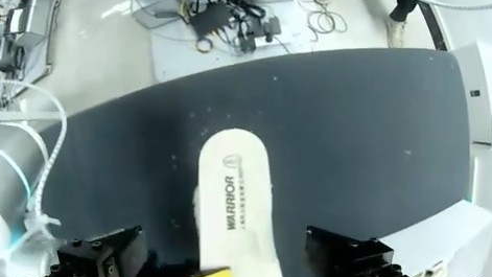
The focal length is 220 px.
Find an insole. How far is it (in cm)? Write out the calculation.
Location: (238, 212)
Edge pixels: (199, 242), (273, 233)
Size in the image = √((273 − 199)² + (242 − 233)²) = 75 px
Real size ≈ 7.0 cm
Depth = focal length × real size ÷ size in the image = 220 × 7.0 ÷ 75 = 20.5 cm
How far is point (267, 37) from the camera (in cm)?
90.3
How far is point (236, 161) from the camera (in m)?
0.203
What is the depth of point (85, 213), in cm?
44.6
